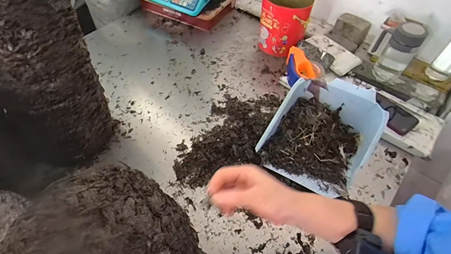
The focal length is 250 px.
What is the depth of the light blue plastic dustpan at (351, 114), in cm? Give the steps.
Edge pixels: (355, 85), (296, 183)
True span ≈ 29.5 cm
Span in the image = √((355 − 296)² + (183 − 85)²) = 114 px
Distance from the camera = focal length × true span / span in the image = 250 × 29.5 / 114 = 64.7 cm
